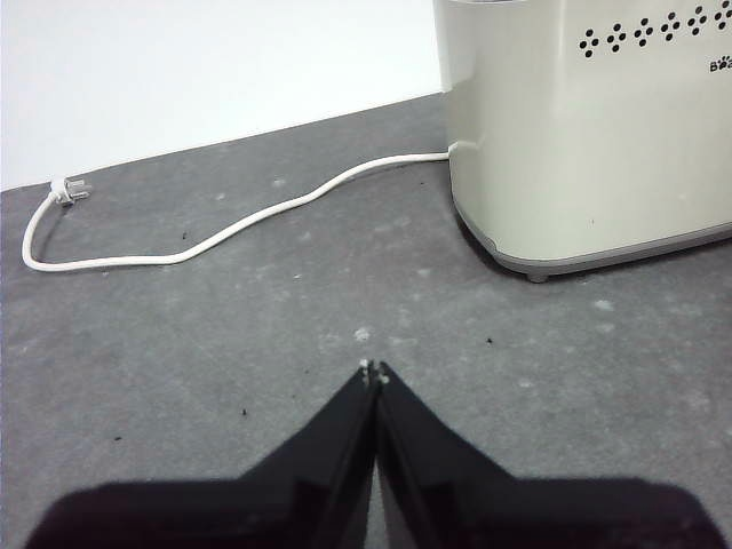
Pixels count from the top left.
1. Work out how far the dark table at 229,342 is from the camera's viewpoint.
~348 millimetres.
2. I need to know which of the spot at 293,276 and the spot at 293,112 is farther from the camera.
The spot at 293,112.
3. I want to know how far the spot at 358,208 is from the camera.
~481 millimetres.
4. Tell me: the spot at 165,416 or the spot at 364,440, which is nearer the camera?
The spot at 364,440.
